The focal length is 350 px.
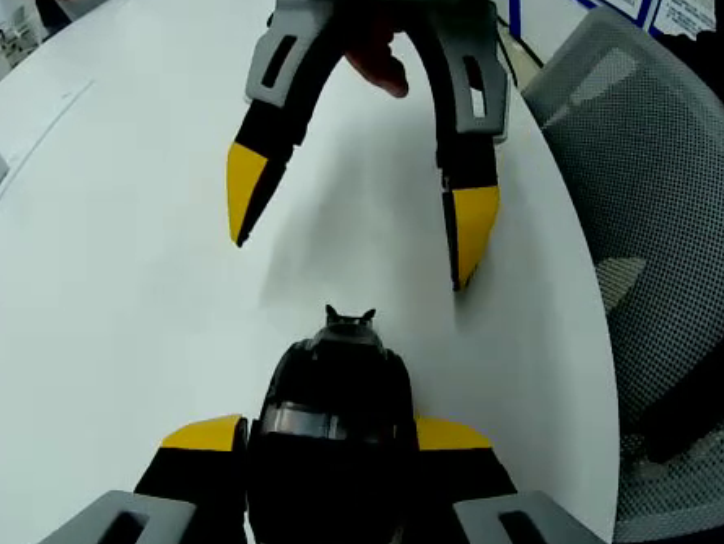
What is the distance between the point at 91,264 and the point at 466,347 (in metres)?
0.253

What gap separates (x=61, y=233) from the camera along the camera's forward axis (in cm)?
20.0

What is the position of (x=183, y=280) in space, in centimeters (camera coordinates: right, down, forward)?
(-10.9, 0.6, 19.0)

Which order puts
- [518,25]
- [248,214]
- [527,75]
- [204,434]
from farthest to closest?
[518,25] → [527,75] → [248,214] → [204,434]

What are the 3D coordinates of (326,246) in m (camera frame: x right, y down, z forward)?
(-0.022, -0.015, 0.209)

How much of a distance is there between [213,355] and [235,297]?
0.120 feet

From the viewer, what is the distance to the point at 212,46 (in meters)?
0.360

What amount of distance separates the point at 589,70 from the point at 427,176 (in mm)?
225

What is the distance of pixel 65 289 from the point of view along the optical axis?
0.583 ft

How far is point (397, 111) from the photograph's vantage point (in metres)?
0.283

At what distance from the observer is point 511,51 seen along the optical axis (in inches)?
82.04

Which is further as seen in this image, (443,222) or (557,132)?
(557,132)

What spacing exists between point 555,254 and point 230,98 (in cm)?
31.6

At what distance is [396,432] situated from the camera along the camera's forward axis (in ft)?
0.289

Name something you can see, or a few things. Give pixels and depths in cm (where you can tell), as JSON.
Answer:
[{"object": "tape measure", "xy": [337, 396], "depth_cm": 8.9}, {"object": "mesh chair", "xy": [672, 191]}, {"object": "table", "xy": [116, 274], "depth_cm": 18.8}]

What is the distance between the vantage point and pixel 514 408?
0.551 feet

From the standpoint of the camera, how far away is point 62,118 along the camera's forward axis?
0.942 ft

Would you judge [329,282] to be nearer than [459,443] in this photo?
No
